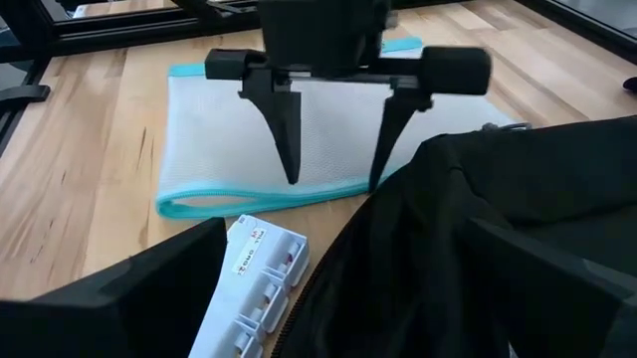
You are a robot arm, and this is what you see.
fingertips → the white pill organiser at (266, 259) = 10.6 cm
